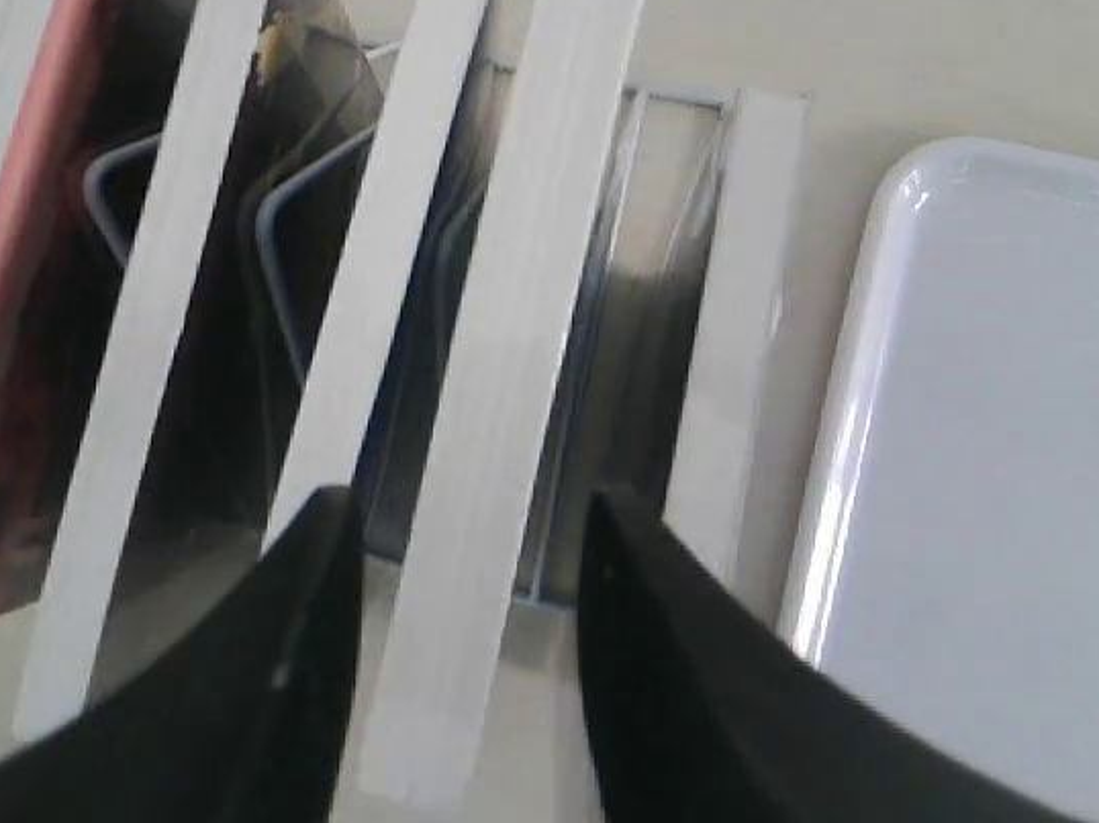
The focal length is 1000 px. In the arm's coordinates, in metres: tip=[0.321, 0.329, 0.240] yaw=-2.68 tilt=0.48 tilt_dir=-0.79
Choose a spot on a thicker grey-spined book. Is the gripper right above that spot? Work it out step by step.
Thicker grey-spined book: at (536, 252)
Spot straight below the gripper: (510, 520)
Offset right in the picture ≈ 0.003 m
Offset up in the picture ≈ 0.042 m
Picture right, in the arm's axes = (cos(yaw), sin(yaw)) = (cos(-2.68), sin(-2.68)) = (-0.895, -0.445)
Picture up, in the arm's axes = (-sin(yaw), cos(yaw)) = (0.445, -0.895)
Move = offset right * picture right + offset up * picture up = 0.003 * (-0.895, -0.445) + 0.042 * (0.445, -0.895) = (0.016, -0.039) m
Target = tip + move = (0.321, 0.329) + (0.016, -0.039) = (0.337, 0.290) m
Length of the move = sqrt(0.016^2 + (-0.039)^2) = 0.042 m
Lined up (within 0.02 m)? 0.042 >= 0.02, so no
